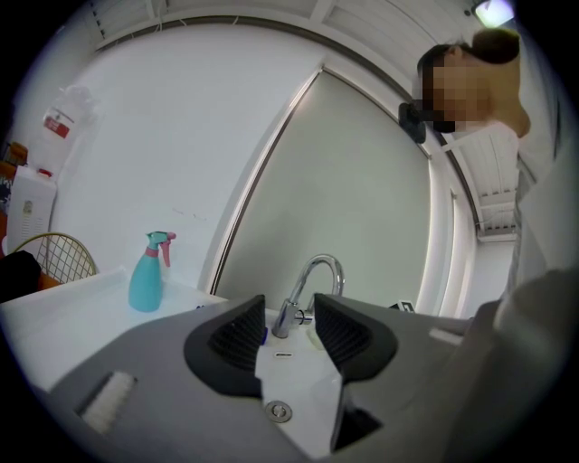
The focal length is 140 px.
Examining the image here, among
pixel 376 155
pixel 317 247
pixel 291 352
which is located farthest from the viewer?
pixel 376 155

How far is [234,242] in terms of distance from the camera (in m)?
0.512

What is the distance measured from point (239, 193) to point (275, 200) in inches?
6.72

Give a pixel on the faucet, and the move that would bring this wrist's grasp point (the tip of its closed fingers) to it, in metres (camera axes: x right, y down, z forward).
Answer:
[285, 317], offset (-0.022, 0.176, 0.213)

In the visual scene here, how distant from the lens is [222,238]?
0.425 metres

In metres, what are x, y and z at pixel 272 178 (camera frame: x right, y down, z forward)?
(-0.079, -0.230, 0.573)

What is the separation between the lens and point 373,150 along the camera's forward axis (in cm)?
78.2

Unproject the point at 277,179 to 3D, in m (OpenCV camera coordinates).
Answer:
(-0.060, -0.228, 0.578)

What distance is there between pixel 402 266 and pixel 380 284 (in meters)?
0.264

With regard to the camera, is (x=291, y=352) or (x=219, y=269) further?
(x=219, y=269)

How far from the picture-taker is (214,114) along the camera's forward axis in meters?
0.347

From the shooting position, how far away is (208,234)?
13.15 inches

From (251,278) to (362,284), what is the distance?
58.7 cm

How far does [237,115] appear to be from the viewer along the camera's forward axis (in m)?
0.370

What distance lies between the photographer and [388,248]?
2.486ft

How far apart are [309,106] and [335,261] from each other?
923 mm

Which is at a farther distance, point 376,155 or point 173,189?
point 376,155

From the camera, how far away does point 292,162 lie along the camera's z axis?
0.605 m
